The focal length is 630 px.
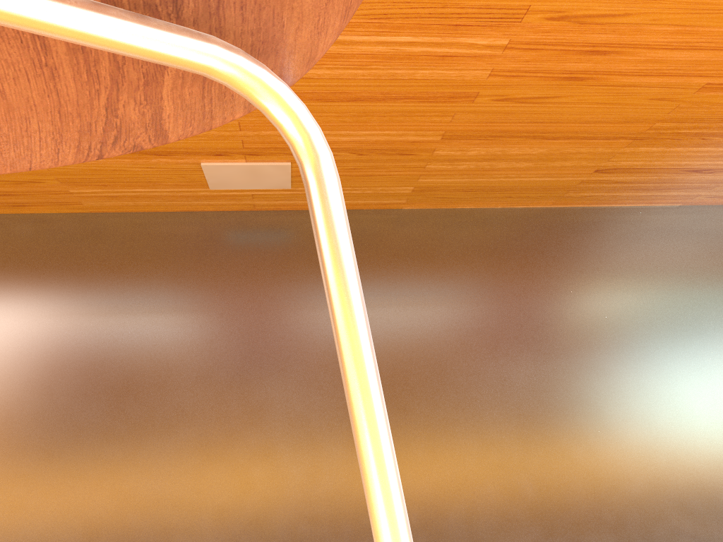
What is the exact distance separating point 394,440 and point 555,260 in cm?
40

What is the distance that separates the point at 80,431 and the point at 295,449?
31cm

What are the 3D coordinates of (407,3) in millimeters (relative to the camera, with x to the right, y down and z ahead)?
(37, -216, 505)

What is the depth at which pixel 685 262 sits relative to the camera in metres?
1.07

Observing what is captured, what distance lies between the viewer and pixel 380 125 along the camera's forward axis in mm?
723

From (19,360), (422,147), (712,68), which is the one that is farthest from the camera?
(19,360)

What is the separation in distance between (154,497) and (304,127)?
84 cm

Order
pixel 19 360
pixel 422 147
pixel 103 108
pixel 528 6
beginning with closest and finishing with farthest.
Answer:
pixel 103 108 → pixel 528 6 → pixel 422 147 → pixel 19 360

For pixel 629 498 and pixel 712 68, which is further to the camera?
pixel 629 498

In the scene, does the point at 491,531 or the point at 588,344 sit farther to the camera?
the point at 588,344

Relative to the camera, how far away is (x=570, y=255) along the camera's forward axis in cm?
105

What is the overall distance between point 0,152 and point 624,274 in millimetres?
1015

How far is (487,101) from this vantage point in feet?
2.23

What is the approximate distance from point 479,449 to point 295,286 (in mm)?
382

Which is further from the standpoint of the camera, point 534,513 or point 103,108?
point 534,513

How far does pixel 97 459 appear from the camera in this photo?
0.91 metres

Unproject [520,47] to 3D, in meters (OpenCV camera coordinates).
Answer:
(0.15, -0.21, 0.58)

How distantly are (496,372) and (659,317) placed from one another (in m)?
0.30

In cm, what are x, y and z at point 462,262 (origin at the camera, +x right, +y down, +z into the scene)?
(17, -1, 103)

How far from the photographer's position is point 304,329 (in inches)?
38.5

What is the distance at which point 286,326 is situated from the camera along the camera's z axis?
0.98m

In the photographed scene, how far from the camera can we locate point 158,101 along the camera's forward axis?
216 mm

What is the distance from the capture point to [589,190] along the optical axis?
993 millimetres
